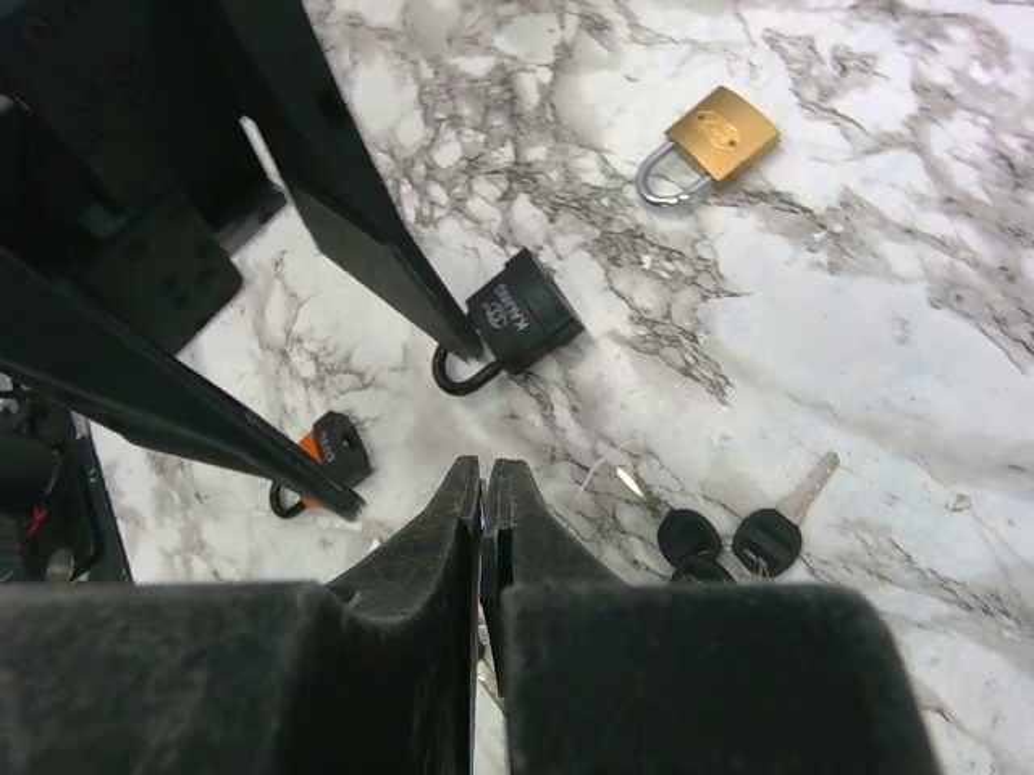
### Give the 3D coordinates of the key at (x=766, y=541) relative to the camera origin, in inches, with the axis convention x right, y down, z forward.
[4.2, 2.6, 10.9]

